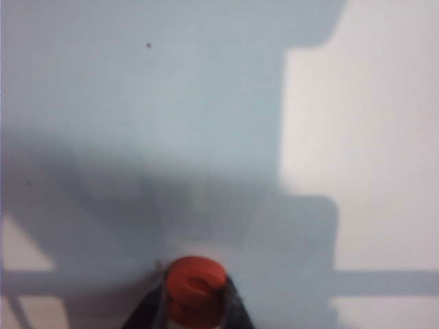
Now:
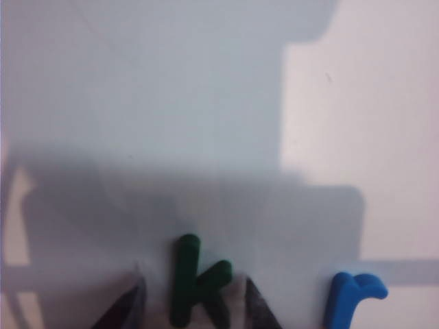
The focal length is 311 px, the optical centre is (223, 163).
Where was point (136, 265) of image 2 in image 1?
moved
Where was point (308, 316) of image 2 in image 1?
out of view
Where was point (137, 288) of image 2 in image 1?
on the gripper
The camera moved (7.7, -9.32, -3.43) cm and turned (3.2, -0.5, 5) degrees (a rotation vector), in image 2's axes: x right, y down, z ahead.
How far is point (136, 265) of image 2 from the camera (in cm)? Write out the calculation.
Same point in image 1: it moved, so can't triangulate
Depth by eye ~ 10.3 cm
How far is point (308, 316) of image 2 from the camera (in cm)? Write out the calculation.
Same point in image 1: out of view, so can't triangulate
Depth by eye ~ 11.1 cm
